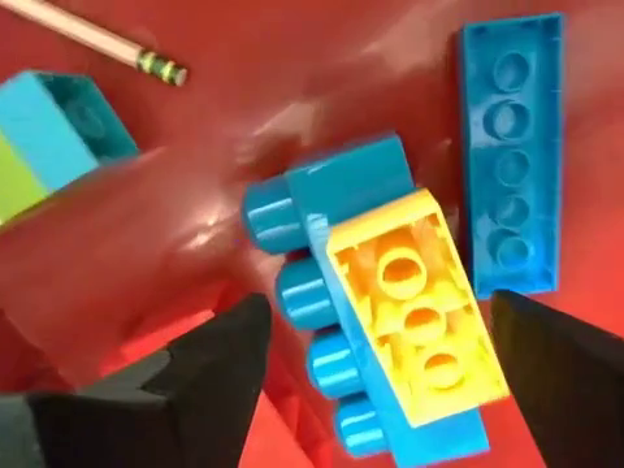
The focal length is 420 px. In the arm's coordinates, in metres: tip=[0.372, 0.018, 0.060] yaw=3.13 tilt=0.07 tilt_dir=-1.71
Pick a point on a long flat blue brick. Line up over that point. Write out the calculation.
Long flat blue brick: at (514, 155)
Spot straight below the gripper: (383, 304)
Error right in the picture ≈ 0.049 m
Error up in the picture ≈ 0.037 m
Picture right, in the arm's axes = (cos(yaw), sin(yaw)) = (cos(3.13), sin(3.13)) = (-1.000, 0.012)
Picture up, in the arm's axes = (-sin(yaw), cos(yaw)) = (-0.012, -1.000)
Move = error right × picture right + error up × picture up = 0.049 × (-1.000, 0.012) + 0.037 × (-0.012, -1.000) = (-0.049, -0.036) m
New position = tip + move = (0.372, 0.018) + (-0.049, -0.036) = (0.323, -0.018) m
Distance to move = √((-0.049)² + (-0.036)²) = 0.061 m
Lined up to begin with (within 0.02 m)? 0.061 ≥ 0.02, so no
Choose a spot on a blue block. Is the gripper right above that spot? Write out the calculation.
Blue block: at (304, 293)
Spot straight below the gripper: (383, 304)
Error right in the picture ≈ -0.023 m
Error up in the picture ≈ -0.004 m
Picture right, in the arm's axes = (cos(yaw), sin(yaw)) = (cos(3.13), sin(3.13)) = (-1.000, 0.012)
Picture up, in the arm's axes = (-sin(yaw), cos(yaw)) = (-0.012, -1.000)
Move = error right × picture right + error up × picture up = -0.023 × (-1.000, 0.012) + (-0.004) × (-0.012, -1.000) = (0.023, 0.004) m
New position = tip + move = (0.372, 0.018) + (0.023, 0.004) = (0.395, 0.022) m
Distance to move = √(0.023² + 0.004²) = 0.023 m
Lined up (within 0.02 m)? 0.023 ≥ 0.02, so no
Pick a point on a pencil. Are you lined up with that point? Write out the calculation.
Pencil: at (98, 31)
Spot straight below the gripper: (383, 304)
Error right in the picture ≈ -0.093 m
Error up in the picture ≈ 0.077 m
Picture right, in the arm's axes = (cos(yaw), sin(yaw)) = (cos(3.13), sin(3.13)) = (-1.000, 0.012)
Picture up, in the arm's axes = (-sin(yaw), cos(yaw)) = (-0.012, -1.000)
Move = error right × picture right + error up × picture up = -0.093 × (-1.000, 0.012) + 0.077 × (-0.012, -1.000) = (0.092, -0.078) m
New position = tip + move = (0.372, 0.018) + (0.092, -0.078) = (0.464, -0.060) m
Distance to move = √(0.092² + (-0.078)²) = 0.121 m
Lined up (within 0.02 m)? 0.121 ≥ 0.02, so no
